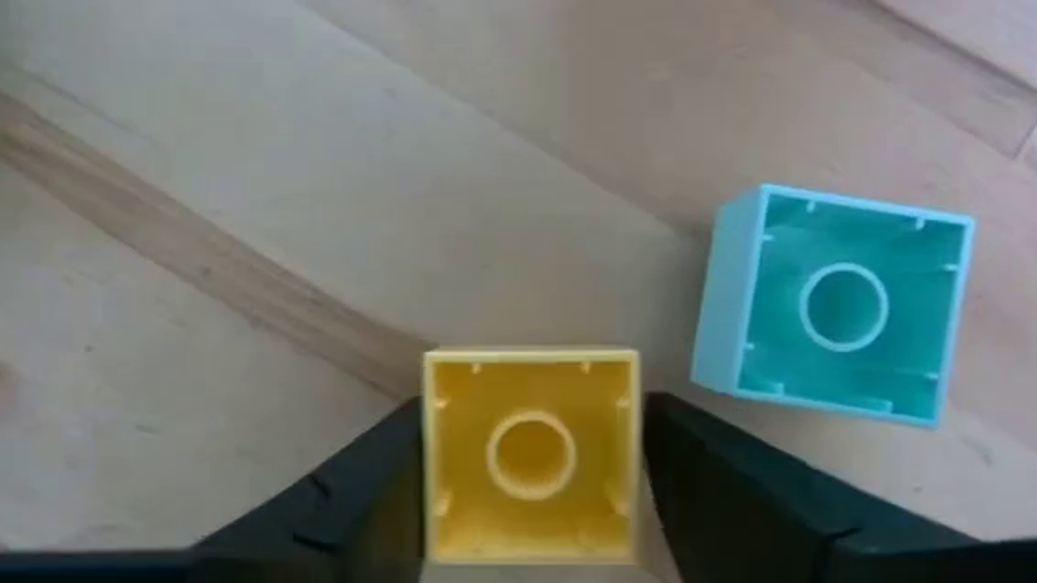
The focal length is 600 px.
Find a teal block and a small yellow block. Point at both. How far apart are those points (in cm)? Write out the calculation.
Teal block: at (838, 301), depth ≈ 9.2 cm
Small yellow block: at (528, 481), depth ≈ 9.8 cm
Gap across the image ≈ 5.6 cm
Depth gap = 9.8 - 9.2 = 0.6 cm
Distance = sqrt(gap across the image^2 + depth gap^2) = sqrt(5.6^2 + 0.6^2) = 5.6 cm
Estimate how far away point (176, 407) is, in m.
0.114
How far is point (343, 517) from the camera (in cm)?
6.4
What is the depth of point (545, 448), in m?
0.100
